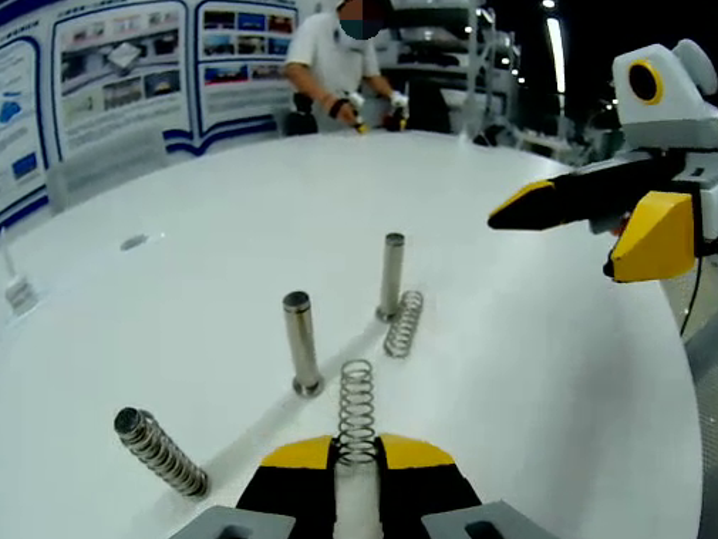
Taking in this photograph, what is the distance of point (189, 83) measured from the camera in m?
1.562

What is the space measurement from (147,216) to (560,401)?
1.781ft

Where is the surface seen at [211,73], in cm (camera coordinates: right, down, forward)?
(-103.8, -145.1, 165.0)

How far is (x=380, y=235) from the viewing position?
1.028 feet

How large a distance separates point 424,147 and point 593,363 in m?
0.941

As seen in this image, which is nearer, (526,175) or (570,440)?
(570,440)

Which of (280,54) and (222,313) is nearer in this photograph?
(222,313)

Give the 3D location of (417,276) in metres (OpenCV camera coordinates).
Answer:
(0.048, 0.006, 0.248)

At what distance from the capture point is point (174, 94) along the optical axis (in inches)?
59.62

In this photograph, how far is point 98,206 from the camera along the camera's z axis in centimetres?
49.8

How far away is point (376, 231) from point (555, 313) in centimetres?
19.8

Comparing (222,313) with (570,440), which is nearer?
(570,440)

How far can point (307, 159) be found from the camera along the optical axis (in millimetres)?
687

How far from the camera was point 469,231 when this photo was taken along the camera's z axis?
337 mm

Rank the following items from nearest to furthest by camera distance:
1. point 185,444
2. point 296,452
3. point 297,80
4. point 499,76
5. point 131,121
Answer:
point 296,452 < point 185,444 < point 297,80 < point 131,121 < point 499,76

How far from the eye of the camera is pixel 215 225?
13.34 inches

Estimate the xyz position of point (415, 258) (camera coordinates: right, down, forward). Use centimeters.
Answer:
(5.2, -1.1, 27.3)

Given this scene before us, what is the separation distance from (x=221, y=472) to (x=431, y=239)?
0.278 m

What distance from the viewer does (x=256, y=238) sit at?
30.5 centimetres

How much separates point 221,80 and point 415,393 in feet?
7.925

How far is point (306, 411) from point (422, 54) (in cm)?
247.9

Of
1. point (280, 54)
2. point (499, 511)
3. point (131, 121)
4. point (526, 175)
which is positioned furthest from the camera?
point (280, 54)

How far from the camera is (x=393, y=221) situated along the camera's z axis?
0.349 metres
